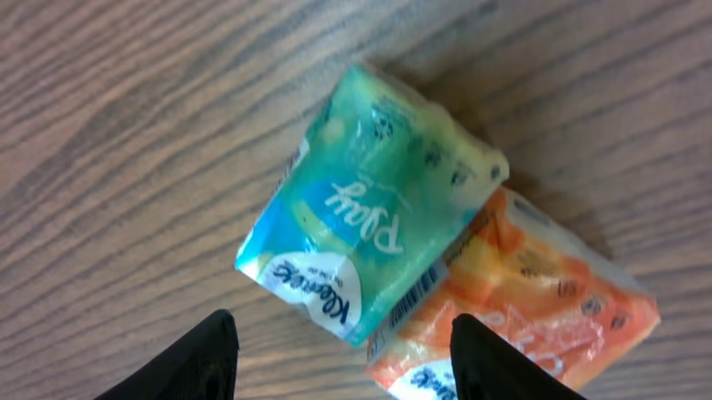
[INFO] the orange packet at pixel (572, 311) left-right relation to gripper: Right.
